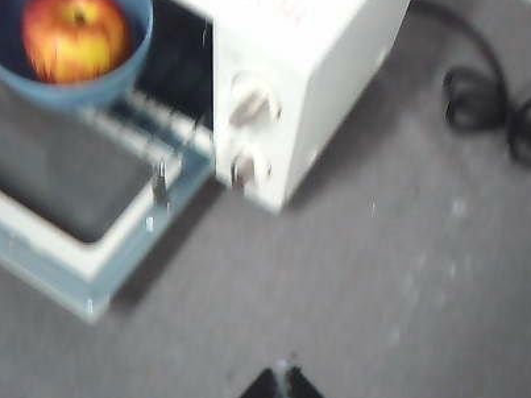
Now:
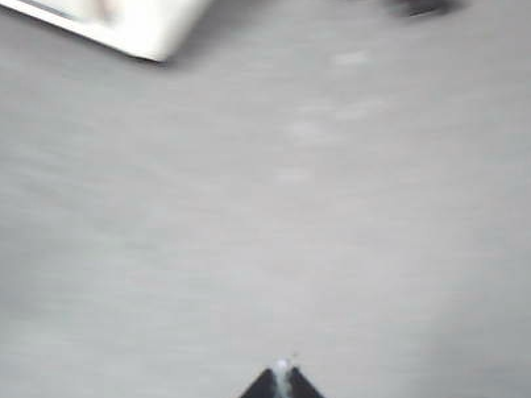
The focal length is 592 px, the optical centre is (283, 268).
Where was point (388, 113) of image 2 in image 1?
[487, 275]
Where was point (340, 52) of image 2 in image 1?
[451, 200]
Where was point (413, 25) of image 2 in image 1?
[526, 175]
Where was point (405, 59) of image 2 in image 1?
[512, 214]
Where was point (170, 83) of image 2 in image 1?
[289, 221]
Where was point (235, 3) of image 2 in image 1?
[358, 134]
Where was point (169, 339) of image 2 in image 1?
out of view
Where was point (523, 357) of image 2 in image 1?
out of view
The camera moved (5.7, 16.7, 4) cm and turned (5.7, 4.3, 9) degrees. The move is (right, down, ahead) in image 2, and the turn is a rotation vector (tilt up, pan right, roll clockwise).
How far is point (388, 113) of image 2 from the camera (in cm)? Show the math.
Same point in image 1: (487, 275)
Lens distortion: small
With the camera's turn undone = (487, 275) rotated by (-5.7, -4.3, -9) degrees = (442, 305)
Disparity in y = 305 - 113 = 192 px
Pixels from centre = 305 - 268 = 37 px
Depth = (focal length * move down - pixels from centre * move ahead) / disparity = (592 * 16.7 - 37 * 4) / 192 = (9886.4 - 148) / 192 = 9738.4 / 192 = 50.7 cm
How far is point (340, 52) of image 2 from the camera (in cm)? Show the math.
Same point in image 1: (451, 200)
Lens distortion: small
With the camera's turn undone = (451, 200) rotated by (-5.7, -4.3, -9) degrees = (395, 238)
Disparity in y = 238 - 52 = 186 px
Pixels from centre = 238 - 268 = -30 px
Depth = (focal length * move down - pixels from centre * move ahead) / disparity = (592 * 16.7 - (-30) * 4) / 186 = (9886.4 - (-120)) / 186 = 10006.4 / 186 = 53.8 cm
